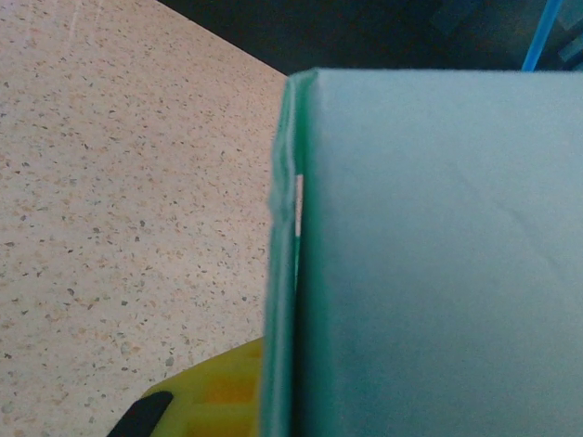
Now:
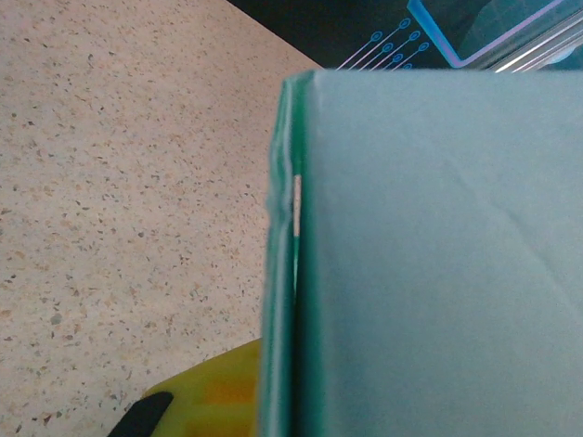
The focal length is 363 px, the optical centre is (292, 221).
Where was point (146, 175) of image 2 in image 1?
[254, 248]
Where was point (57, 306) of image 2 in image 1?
[171, 350]
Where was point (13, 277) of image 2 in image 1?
[145, 321]
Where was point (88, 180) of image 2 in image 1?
[209, 248]
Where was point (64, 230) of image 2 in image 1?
[186, 287]
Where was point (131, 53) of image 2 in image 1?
[253, 149]
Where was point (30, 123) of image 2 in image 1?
[174, 202]
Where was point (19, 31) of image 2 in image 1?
[178, 137]
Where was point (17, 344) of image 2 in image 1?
[139, 377]
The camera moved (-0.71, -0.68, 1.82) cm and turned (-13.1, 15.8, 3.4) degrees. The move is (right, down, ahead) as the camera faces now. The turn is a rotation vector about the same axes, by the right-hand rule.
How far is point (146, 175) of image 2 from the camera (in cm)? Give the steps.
Same point in image 1: (254, 248)
Lens distortion: small
With the camera's turn undone = (254, 248) rotated by (13.1, -15.8, -3.4) degrees = (145, 169)
Disparity in y = 169 - 175 = -6 px, too small to triangulate
Depth by eye ≈ 22.8 cm
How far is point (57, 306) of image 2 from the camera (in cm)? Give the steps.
Same point in image 1: (171, 350)
Lens distortion: small
With the camera's turn undone = (171, 350) rotated by (13.1, -15.8, -3.4) degrees = (63, 283)
Disparity in y = 283 - 306 = -23 px
Pixels from centre = 283 - 221 = 62 px
Depth = (focal length * move down - pixels from centre * move ahead) / disparity = (363 * (-0.68) - 62 * 1.82) / (-23) = (-246.84 - 112.84) / (-23) = -359.68 / (-23) = 15.6 cm
